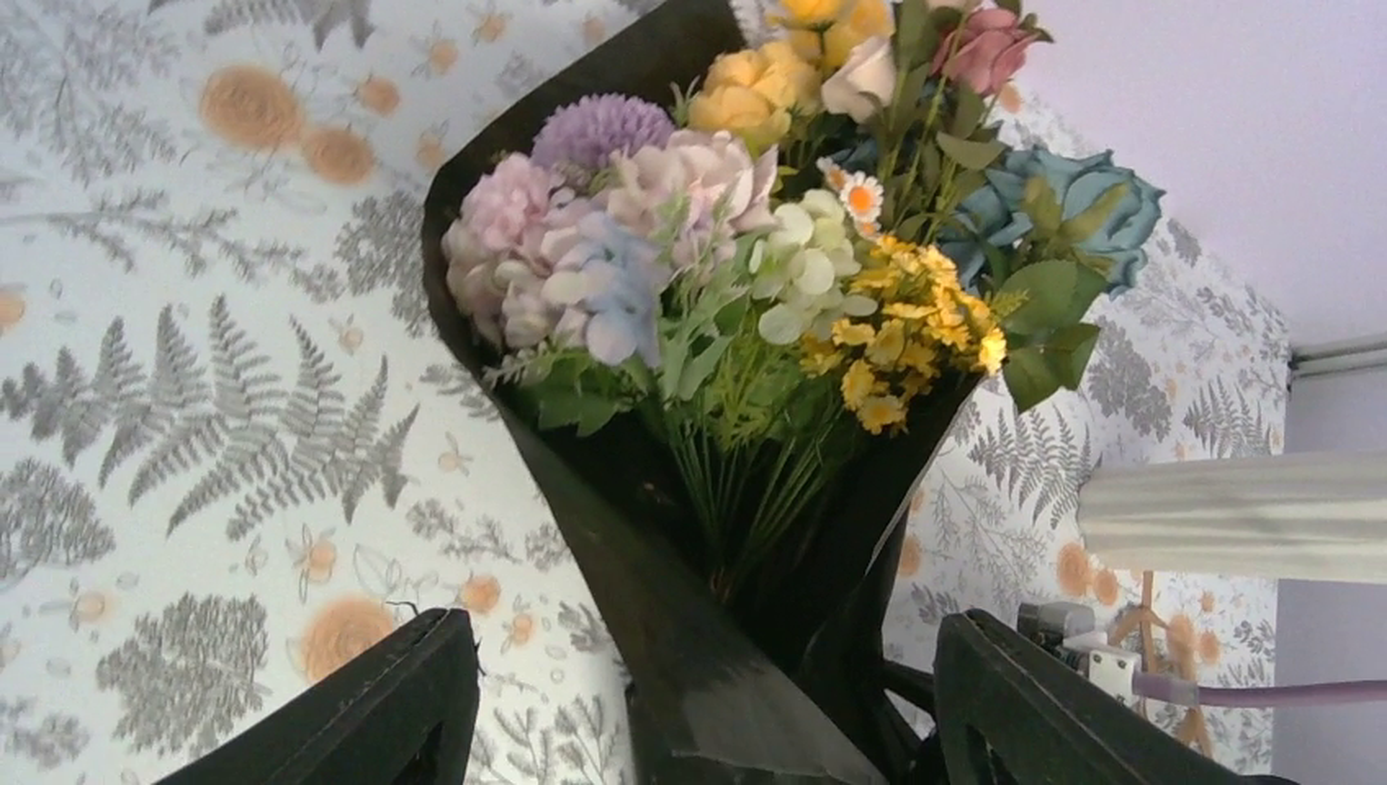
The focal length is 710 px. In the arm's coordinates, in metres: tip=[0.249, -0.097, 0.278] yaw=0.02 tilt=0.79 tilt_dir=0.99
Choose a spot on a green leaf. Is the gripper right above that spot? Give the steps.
Green leaf: at (975, 154)
Spot straight below the gripper: (424, 564)
Offset right in the picture ≈ 0.231 m
Offset up in the picture ≈ 0.197 m
Picture right, in the arm's axes = (cos(yaw), sin(yaw)) = (cos(0.02), sin(0.02)) = (1.000, 0.020)
Picture up, in the arm's axes = (-sin(yaw), cos(yaw)) = (-0.020, 1.000)
Move = offset right × picture right + offset up × picture up = 0.231 × (1.000, 0.020) + 0.197 × (-0.020, 1.000) = (0.227, 0.202) m
New position = tip + move = (0.249, -0.097) + (0.227, 0.202) = (0.476, 0.105) m
Length of the move = √(0.227² + 0.202²) = 0.304 m
Lined up (within 0.02 m)? 0.304 ≥ 0.02, so no
